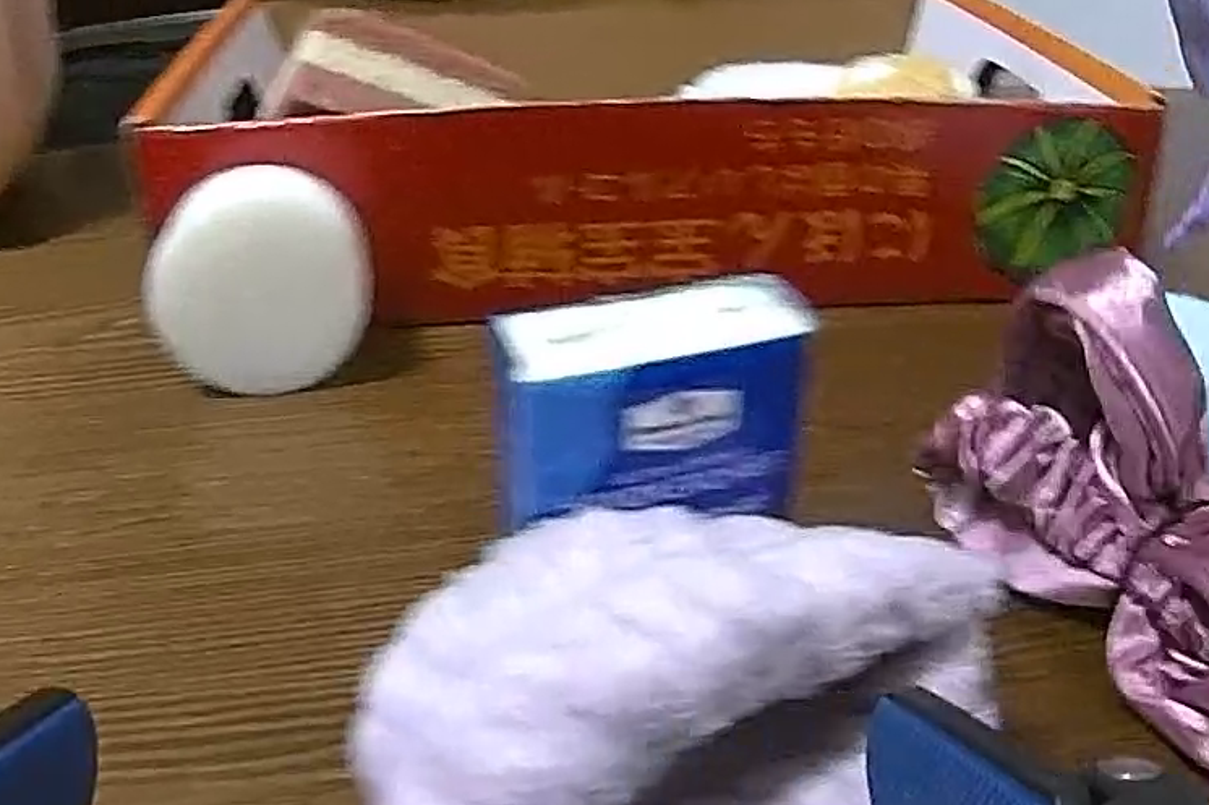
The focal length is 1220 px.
To drag a selection box from the center of the white round sponge to the center of the fluffy lilac headband in top-origin pixel coordinates, would the y displacement be negative or positive?
Answer:
positive
On a mirror-reversed display of this view, which side of the fluffy lilac headband would the pink satin scrunchie show up on, right or left?
Answer:
left
Does the right half of the photo contain more or less of the pink satin scrunchie than the left half?
Answer:
more
A point further along the ray from the fluffy lilac headband past the white round sponge lies on which side of the white round sponge, left or right?
Answer:
left
Moving the white round sponge which way, left or right, would make it more off-centre in the picture?
Answer:
left
Sweeping upward from the bottom border of the picture, would the white round sponge be reached after the pink satin scrunchie?
Answer:
yes
